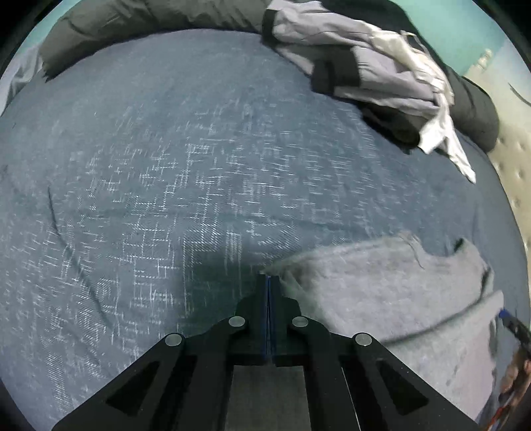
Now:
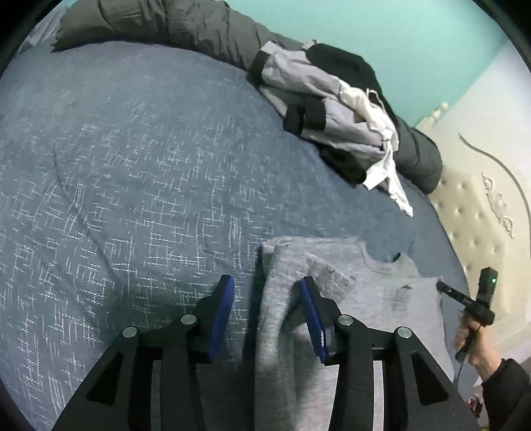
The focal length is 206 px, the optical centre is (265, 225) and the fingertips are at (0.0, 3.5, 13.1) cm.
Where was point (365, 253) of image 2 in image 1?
[420, 251]
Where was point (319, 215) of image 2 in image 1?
[360, 203]
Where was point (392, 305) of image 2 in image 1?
[450, 322]
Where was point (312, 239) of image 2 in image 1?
[342, 247]
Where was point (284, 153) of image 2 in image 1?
[310, 121]
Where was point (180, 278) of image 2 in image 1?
[165, 320]
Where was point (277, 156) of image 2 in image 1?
[300, 129]
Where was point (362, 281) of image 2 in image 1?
[415, 290]
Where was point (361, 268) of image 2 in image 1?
[413, 272]
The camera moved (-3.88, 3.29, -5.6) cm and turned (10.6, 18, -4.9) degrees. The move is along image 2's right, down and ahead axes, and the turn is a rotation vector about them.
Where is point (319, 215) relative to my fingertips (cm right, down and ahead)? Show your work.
Same point in image 1: (360, 203)
Lens distortion: small
Corrected for the turn = (360, 203) rotated by (-10.6, -18, 4.9) degrees = (289, 247)
Shift in y = 247 - 215 = 32 px
Pixels from centre = 247 - 225 = 22 px
Depth = (focal length * move down - pixels from centre * move ahead) / shift = (206 * 3.29 - 22 * (-5.6)) / 32 = (677.74 - (-123.2)) / 32 = 800.94 / 32 = 25.0 cm
Right of the camera: about 6.8 cm
Down from the camera: about -1.2 cm
Offset = (right, down, depth) - fingertips = (6.8, -1.2, 25.0) - (0.0, 3.5, 13.1) = (6.8, -4.7, 11.9) cm
Between the fingers? no
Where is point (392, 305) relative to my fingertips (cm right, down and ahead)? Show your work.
Same point in image 1: (450, 322)
Lens distortion: too large to triangulate
Estimated depth: about 21.8 cm
Right of the camera: about 16.8 cm
Down from the camera: about 10.5 cm
Offset = (right, down, depth) - fingertips = (16.8, 10.5, 21.8) - (0.0, 3.5, 13.1) = (16.8, 7.0, 8.7) cm
Between the fingers? no
